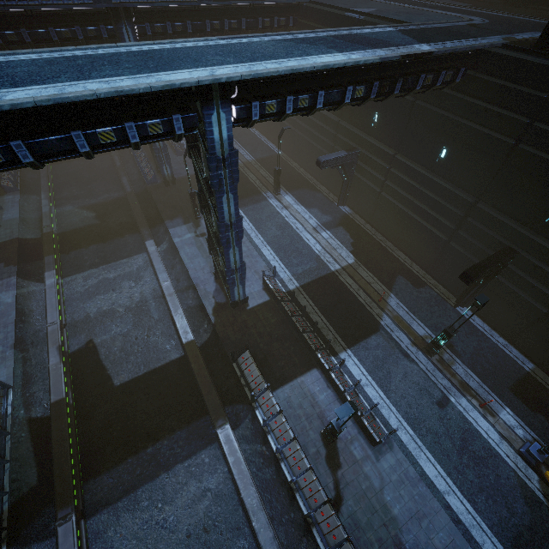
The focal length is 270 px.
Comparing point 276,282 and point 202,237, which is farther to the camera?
point 202,237

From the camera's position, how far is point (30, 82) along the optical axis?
22.3 ft

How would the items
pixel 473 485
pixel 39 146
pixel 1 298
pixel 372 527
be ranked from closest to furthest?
1. pixel 39 146
2. pixel 372 527
3. pixel 473 485
4. pixel 1 298

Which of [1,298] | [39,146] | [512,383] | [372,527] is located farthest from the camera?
[1,298]

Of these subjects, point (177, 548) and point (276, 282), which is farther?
point (276, 282)

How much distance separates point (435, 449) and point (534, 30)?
860 inches

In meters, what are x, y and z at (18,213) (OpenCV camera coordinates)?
(-20.74, -4.97, 22.23)

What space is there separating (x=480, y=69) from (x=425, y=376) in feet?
49.4

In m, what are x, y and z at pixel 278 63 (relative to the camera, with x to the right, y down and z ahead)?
(0.12, -6.63, 8.65)

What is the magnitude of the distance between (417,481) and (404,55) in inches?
665

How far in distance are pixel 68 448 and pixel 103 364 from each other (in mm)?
4211

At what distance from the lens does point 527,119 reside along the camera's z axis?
11.9 metres

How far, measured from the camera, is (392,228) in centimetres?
2086

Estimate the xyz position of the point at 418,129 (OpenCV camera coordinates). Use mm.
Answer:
(8579, -8631, 16391)

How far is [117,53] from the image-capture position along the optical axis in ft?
29.0

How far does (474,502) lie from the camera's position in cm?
1131

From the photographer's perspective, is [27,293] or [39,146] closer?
[39,146]

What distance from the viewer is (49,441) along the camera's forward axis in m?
13.0

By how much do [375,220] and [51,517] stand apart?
24966 millimetres

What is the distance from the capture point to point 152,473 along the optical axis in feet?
40.9

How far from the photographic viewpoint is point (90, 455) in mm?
12820

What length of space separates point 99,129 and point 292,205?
17870 mm

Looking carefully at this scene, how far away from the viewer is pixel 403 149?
17688 millimetres
